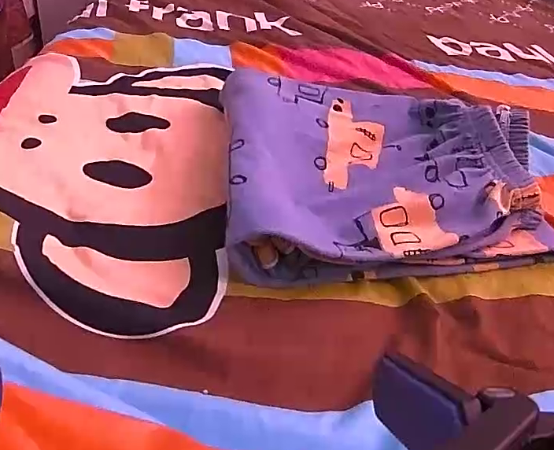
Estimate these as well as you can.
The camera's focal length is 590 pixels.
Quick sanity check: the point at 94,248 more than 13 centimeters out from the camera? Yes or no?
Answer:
Yes
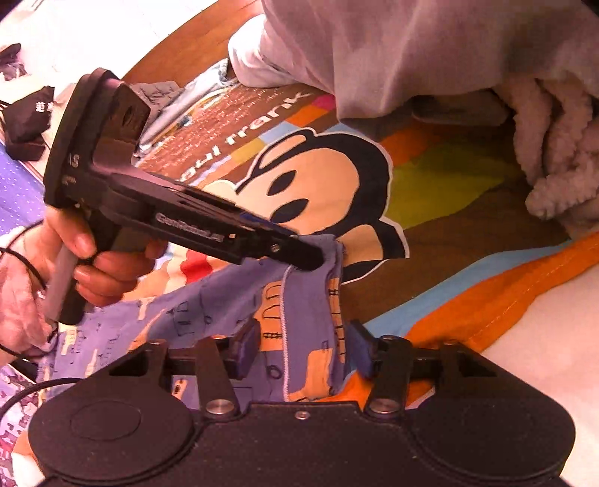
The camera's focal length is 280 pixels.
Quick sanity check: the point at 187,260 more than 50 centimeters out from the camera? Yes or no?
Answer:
No
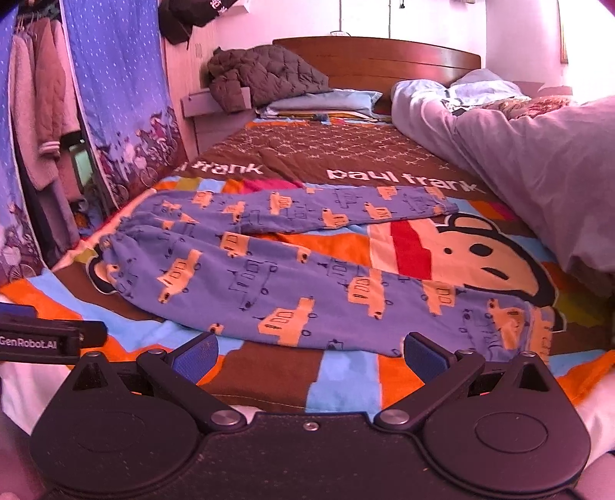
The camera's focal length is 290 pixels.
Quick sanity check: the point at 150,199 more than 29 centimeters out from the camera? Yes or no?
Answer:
Yes
